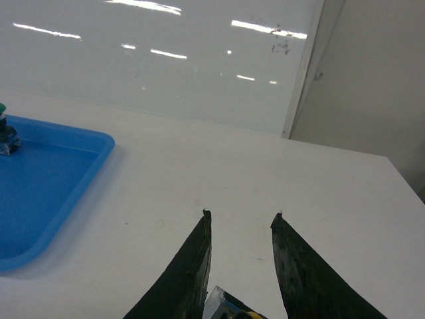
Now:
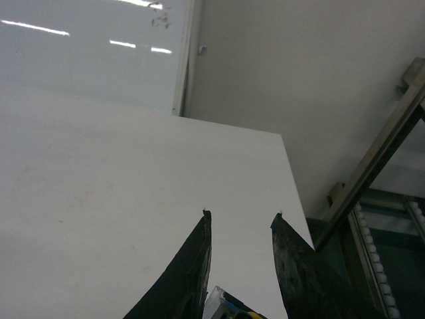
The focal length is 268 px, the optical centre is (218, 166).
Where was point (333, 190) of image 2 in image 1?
hidden
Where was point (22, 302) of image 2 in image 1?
out of view
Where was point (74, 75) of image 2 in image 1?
[187, 99]
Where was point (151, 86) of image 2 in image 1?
[264, 110]
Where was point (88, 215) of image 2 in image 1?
hidden
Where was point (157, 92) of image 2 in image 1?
[269, 116]
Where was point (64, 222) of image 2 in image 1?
[262, 261]
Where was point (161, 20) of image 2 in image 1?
[282, 46]
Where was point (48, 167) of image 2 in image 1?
[212, 200]
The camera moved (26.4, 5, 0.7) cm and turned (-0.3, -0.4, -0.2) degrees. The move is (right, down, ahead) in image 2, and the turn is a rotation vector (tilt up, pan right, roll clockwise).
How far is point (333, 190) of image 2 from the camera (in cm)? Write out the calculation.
In image 1: hidden, so can't triangulate
Estimated depth ≈ 116.4 cm
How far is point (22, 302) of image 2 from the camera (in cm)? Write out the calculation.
In image 1: out of view, so can't triangulate
Estimated depth ≈ 27.2 cm
